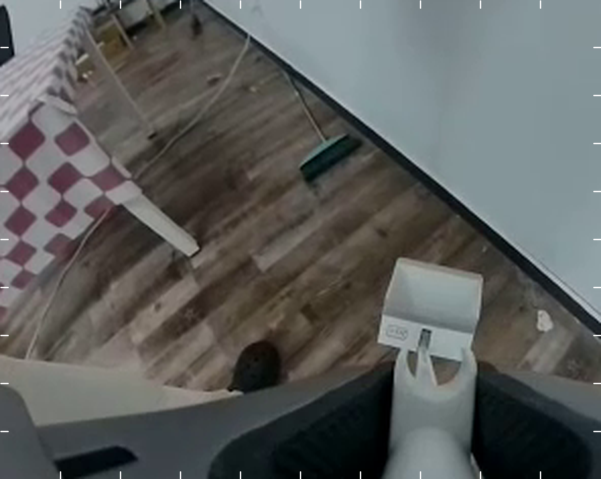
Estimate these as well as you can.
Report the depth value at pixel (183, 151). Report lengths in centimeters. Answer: 155.7
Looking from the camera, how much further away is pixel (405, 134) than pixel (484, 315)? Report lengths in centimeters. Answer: 15.9
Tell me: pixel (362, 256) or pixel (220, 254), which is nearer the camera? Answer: pixel (362, 256)
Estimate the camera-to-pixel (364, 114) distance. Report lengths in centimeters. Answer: 111.0
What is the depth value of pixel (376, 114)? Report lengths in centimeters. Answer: 102.1
